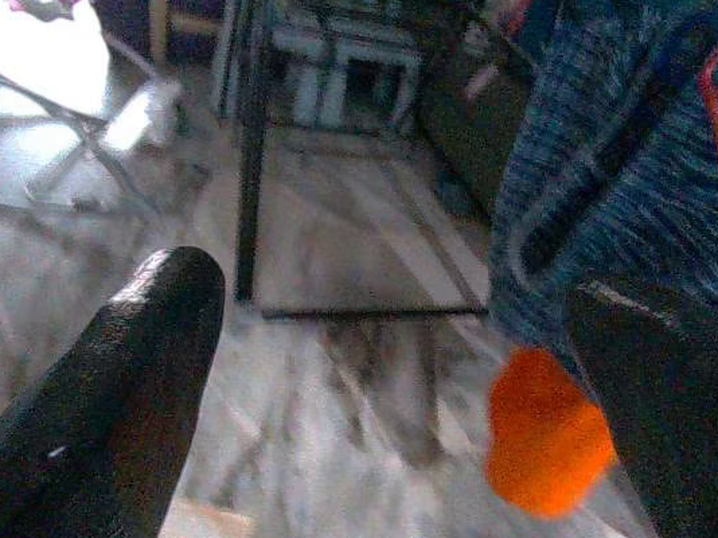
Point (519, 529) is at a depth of 92.2 cm.
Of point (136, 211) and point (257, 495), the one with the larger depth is point (136, 211).
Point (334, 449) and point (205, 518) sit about 22.9 cm from each other.
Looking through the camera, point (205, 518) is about 80.8 cm away.
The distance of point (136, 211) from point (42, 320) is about 32.1 cm.
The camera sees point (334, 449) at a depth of 93.4 cm.
